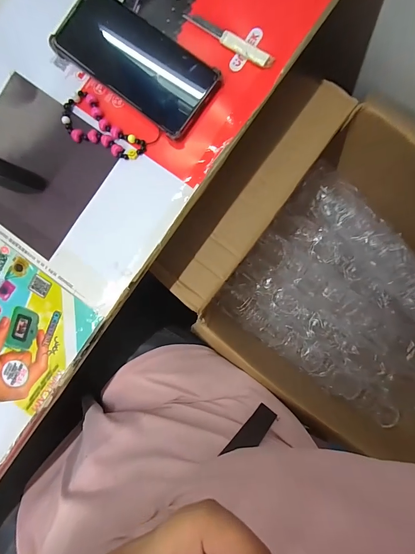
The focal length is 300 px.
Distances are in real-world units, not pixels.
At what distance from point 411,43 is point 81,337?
2.016 ft

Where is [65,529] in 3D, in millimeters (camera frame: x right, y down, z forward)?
(-156, 277, 325)

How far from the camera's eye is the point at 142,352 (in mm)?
461

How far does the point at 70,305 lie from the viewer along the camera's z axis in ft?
1.017

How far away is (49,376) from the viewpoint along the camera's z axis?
31.2 centimetres

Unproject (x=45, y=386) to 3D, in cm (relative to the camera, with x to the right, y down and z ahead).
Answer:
(-17.1, 11.5, 31.3)

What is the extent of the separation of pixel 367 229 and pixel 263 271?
21.6 cm

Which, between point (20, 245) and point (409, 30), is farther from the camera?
point (409, 30)

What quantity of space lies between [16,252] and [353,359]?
642 mm

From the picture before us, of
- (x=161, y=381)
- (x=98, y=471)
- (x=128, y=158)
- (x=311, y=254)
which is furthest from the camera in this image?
(x=311, y=254)

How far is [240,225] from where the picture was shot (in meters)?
0.410

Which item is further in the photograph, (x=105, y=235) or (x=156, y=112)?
(x=156, y=112)

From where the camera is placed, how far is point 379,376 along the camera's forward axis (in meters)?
0.629

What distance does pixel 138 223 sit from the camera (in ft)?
0.988

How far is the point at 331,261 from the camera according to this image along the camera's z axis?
651mm

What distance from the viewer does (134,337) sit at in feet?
1.576

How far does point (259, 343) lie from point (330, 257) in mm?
246

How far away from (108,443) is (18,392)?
12.6 centimetres

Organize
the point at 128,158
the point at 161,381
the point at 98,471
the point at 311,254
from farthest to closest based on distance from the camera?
1. the point at 311,254
2. the point at 161,381
3. the point at 98,471
4. the point at 128,158

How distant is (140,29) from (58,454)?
568mm

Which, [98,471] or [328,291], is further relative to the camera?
[328,291]

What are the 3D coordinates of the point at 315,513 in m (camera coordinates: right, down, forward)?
(0.072, 0.158, 0.198)

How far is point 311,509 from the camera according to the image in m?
0.201
